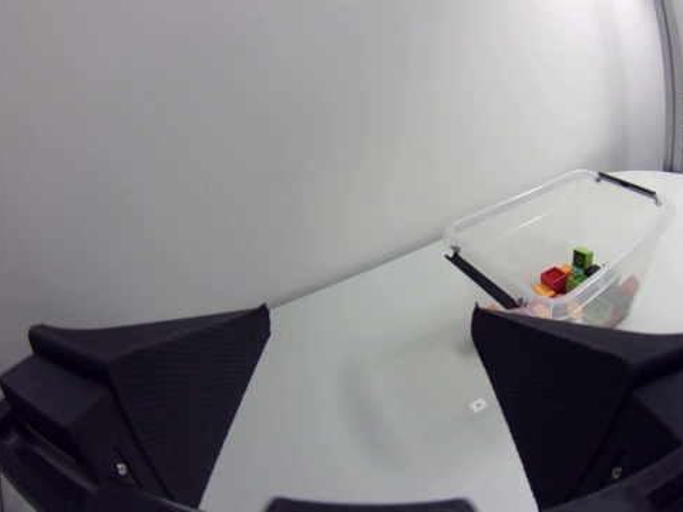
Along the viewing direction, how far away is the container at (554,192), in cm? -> 38.4
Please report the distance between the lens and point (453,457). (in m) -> 0.292
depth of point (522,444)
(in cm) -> 6.4
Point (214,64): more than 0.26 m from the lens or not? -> Yes.
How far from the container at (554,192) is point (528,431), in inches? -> 17.1
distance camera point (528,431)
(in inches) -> 2.5
